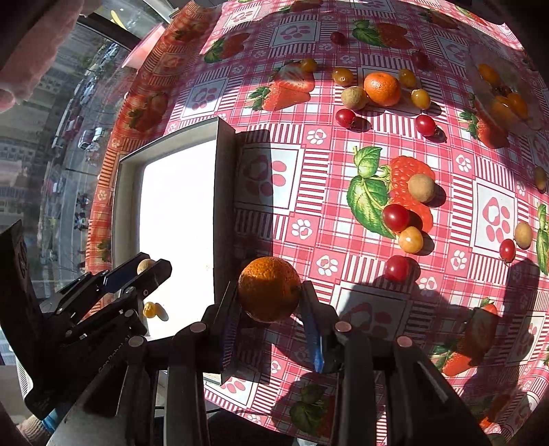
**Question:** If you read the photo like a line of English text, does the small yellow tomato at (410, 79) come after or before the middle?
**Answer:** after

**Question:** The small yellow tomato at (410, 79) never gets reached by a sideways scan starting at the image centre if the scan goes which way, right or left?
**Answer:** left

